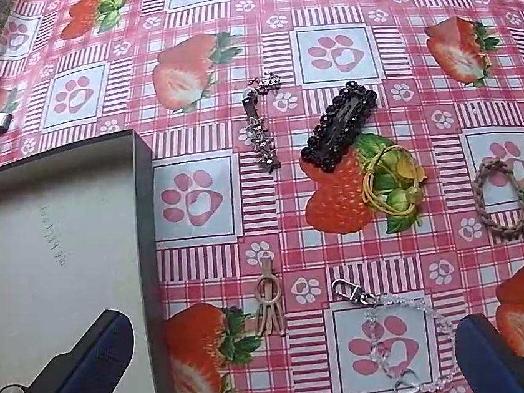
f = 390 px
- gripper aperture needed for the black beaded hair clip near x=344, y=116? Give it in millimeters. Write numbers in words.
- Thirty-one millimetres.
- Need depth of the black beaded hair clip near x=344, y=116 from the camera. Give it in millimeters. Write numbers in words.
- Three hundred millimetres.
